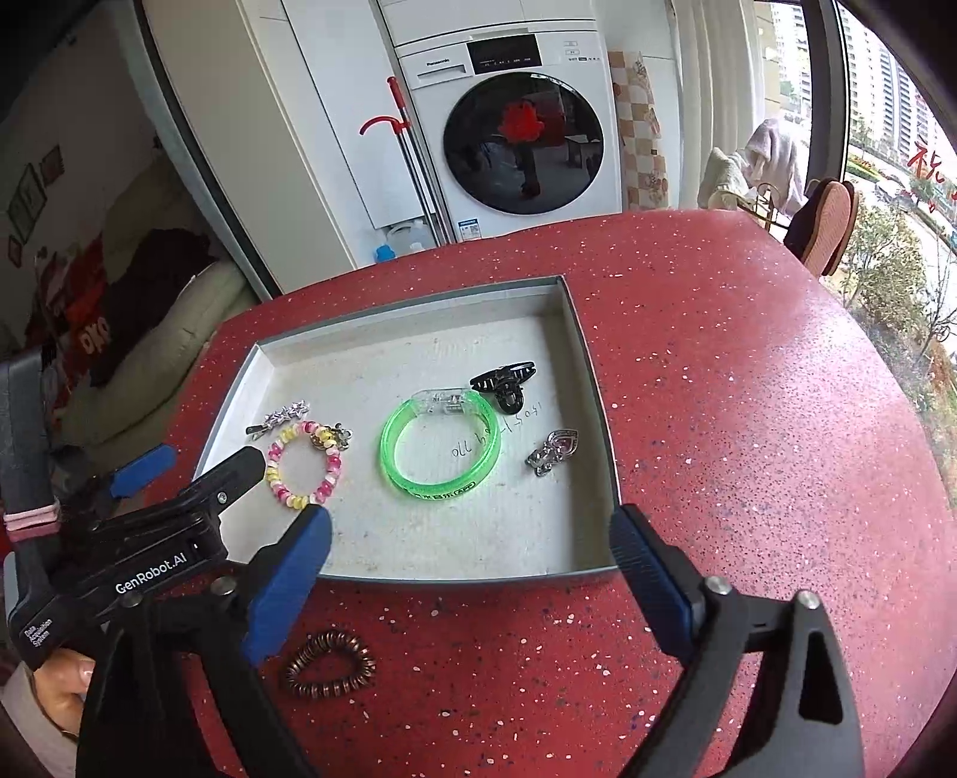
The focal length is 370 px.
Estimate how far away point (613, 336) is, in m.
0.259
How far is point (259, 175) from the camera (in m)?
0.684
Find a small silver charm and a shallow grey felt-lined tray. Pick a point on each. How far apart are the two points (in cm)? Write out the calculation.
Small silver charm: at (560, 447), depth ≈ 20.6 cm
Shallow grey felt-lined tray: at (520, 525), depth ≈ 18.9 cm
Difference in the image plane ≈ 4.7 cm
Depth difference = 20.6 - 18.9 = 1.7 cm
Total distance = √(difference in the image plane² + depth difference²) = √(4.7² + 1.7²) = 5.0 cm
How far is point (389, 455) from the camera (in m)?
0.227
